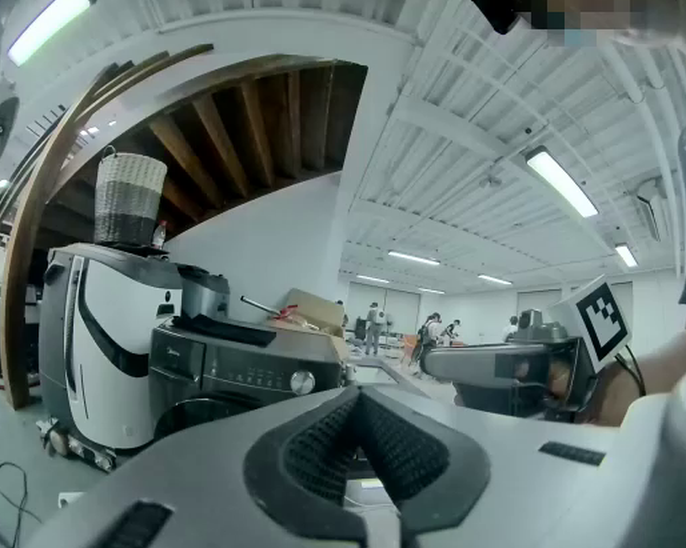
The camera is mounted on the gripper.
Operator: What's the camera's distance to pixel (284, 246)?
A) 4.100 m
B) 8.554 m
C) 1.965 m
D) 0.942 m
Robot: C
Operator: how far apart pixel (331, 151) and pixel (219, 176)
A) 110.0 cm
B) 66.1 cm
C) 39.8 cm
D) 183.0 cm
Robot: A
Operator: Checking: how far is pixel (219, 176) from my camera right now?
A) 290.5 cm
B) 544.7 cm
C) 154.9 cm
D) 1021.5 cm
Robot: C
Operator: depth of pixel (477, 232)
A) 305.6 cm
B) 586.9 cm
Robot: A
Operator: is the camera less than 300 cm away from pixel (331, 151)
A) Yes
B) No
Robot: A
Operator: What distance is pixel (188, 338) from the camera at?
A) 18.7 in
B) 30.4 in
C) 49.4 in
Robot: A
